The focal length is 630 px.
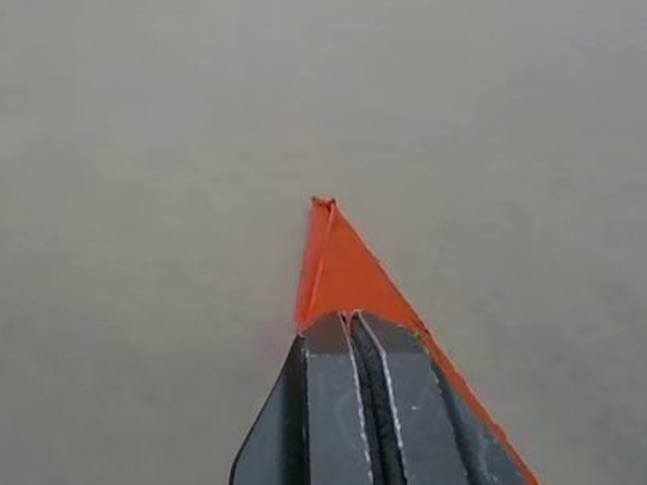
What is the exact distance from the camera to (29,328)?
0.103 metres

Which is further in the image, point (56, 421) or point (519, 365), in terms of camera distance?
point (519, 365)

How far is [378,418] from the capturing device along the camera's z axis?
0.217ft

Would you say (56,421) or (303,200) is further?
(303,200)

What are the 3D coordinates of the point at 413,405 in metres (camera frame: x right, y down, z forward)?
(0.010, 0.017, 0.067)

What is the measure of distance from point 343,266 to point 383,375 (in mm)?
49

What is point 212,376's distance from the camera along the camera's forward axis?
106 millimetres

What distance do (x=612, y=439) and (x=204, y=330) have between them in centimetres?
8.1

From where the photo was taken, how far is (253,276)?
0.385 feet

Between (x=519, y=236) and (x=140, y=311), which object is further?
(x=519, y=236)

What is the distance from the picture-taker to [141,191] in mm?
126

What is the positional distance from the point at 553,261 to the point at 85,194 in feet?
0.336

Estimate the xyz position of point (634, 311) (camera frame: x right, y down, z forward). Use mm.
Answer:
(71, 16, 144)

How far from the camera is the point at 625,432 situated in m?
0.123

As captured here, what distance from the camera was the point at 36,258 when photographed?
0.110 metres

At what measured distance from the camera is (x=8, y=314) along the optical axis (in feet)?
0.338

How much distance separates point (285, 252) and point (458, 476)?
0.223ft

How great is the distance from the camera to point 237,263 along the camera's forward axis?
12.0cm

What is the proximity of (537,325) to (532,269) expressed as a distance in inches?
0.60

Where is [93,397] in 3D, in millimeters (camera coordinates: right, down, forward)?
(-37, 25, 99)

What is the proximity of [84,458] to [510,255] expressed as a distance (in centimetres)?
9.8
